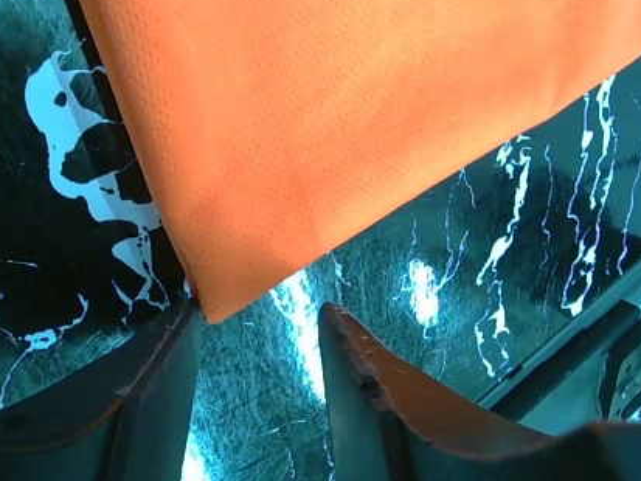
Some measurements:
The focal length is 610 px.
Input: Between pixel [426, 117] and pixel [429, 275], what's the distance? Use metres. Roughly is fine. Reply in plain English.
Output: Around 0.07 m.
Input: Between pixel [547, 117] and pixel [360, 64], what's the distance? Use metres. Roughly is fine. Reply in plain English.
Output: Around 0.08 m.
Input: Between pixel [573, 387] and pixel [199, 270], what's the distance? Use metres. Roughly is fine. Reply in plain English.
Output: Around 0.28 m.
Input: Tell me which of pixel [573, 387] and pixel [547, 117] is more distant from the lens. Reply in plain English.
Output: Pixel [573, 387], it's more distant.
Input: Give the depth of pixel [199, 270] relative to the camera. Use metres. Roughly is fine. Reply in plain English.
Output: It's 0.13 m away.
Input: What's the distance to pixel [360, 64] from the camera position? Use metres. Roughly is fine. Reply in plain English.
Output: I'd say 0.14 m.
